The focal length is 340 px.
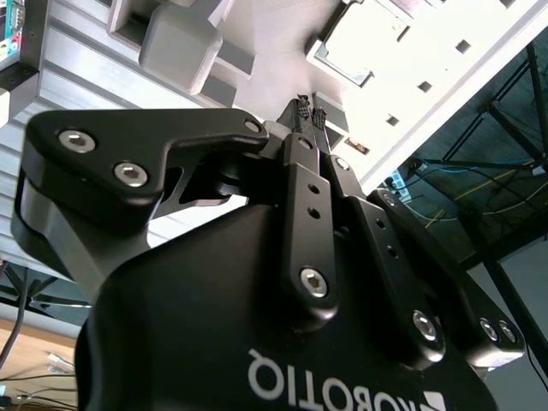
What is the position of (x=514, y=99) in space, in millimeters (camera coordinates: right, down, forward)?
(801, -346, 1110)

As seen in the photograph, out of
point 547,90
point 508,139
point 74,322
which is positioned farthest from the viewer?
point 74,322

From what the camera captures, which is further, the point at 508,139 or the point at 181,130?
the point at 508,139

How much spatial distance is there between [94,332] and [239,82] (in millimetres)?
266

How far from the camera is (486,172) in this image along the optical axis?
1291 millimetres

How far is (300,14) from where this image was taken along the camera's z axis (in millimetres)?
255

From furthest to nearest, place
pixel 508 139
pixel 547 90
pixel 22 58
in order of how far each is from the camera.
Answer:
pixel 508 139 > pixel 547 90 > pixel 22 58

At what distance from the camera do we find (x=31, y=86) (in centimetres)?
27.9

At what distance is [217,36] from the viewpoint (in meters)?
0.145

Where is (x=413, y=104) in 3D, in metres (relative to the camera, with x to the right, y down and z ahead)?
(0.129, -0.090, 0.307)

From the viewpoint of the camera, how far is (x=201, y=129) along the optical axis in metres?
0.102

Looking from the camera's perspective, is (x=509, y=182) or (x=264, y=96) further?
(x=509, y=182)

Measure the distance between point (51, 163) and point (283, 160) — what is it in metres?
0.068

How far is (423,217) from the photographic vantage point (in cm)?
145.9

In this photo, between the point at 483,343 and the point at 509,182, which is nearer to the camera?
the point at 483,343

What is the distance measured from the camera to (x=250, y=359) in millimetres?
61

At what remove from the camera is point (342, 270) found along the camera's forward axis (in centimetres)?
9.2

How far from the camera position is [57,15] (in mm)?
265

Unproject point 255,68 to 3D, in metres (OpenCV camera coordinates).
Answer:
(-0.014, -0.113, 0.283)

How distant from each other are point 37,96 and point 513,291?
1321 millimetres

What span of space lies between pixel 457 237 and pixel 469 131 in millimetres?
557

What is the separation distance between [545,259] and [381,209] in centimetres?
125.6
